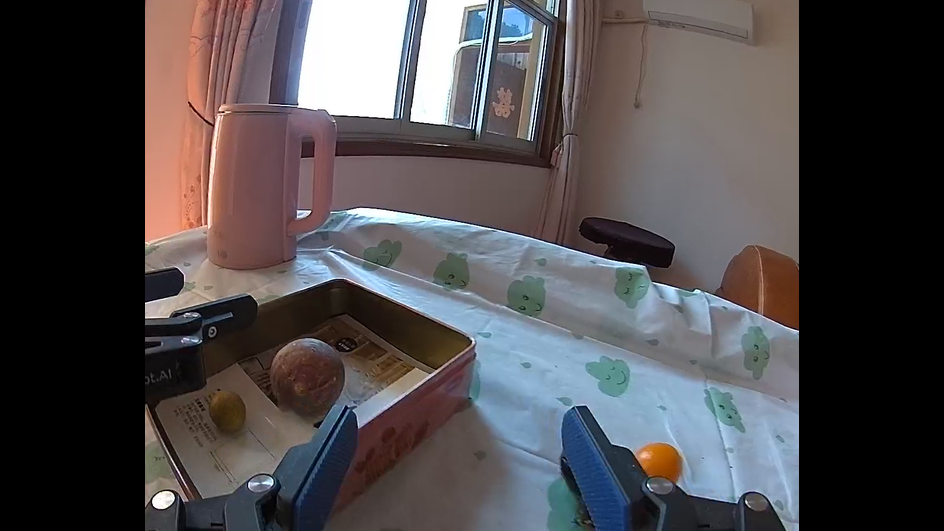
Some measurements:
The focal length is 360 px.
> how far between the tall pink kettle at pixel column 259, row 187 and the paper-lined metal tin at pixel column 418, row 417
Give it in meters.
The distance is about 0.363 m.
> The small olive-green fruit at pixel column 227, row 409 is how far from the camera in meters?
That's 0.169 m.
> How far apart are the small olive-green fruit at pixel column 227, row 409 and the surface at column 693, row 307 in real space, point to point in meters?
I get 0.455 m.
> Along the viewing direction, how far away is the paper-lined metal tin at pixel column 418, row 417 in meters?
0.192 m, roughly.
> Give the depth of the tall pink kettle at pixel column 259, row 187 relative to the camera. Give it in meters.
Roughly 0.393 m.
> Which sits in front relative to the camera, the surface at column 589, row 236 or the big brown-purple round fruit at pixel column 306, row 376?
Looks like the big brown-purple round fruit at pixel column 306, row 376.
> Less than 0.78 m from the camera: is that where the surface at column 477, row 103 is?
no
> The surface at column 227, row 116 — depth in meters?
The depth is 0.351 m.
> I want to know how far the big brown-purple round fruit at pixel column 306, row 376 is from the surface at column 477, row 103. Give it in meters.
That's roughly 1.886 m.
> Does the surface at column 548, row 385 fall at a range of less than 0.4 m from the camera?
yes
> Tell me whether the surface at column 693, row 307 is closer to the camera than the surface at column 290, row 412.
no
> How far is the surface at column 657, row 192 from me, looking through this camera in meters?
About 2.203 m from the camera.
